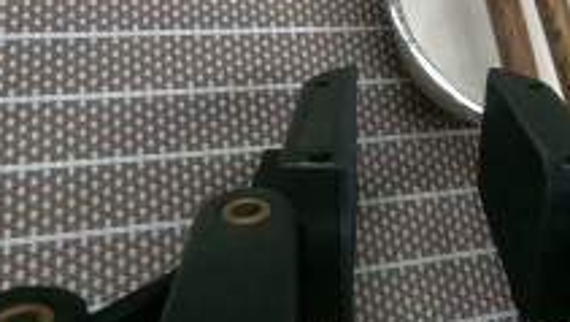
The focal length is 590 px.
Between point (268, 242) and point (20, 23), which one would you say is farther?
point (20, 23)

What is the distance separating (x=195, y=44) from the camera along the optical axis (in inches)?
4.70

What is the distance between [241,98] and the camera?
11.8 cm

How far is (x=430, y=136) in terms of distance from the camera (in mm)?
122

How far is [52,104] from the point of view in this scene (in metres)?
0.113

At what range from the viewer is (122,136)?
11.3 centimetres

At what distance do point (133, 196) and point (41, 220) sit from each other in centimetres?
1.5

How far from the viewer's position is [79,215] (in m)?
0.109

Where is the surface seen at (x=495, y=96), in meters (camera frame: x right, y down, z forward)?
(0.033, -0.010, 0.088)

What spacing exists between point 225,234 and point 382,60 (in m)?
0.069

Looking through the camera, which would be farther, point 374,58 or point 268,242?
point 374,58

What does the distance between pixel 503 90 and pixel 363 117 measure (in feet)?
0.129

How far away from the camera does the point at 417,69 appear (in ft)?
0.365

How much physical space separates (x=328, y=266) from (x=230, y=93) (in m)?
0.053

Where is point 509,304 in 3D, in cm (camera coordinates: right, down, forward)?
(4.5, 2.9, 11.6)

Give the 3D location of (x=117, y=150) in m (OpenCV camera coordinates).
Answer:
(-0.030, -0.002, 0.113)

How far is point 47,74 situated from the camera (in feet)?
0.374

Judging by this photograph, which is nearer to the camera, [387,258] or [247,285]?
[247,285]

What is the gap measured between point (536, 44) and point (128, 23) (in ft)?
0.294

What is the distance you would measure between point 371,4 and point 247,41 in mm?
30

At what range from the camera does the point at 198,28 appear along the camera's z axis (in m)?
0.120
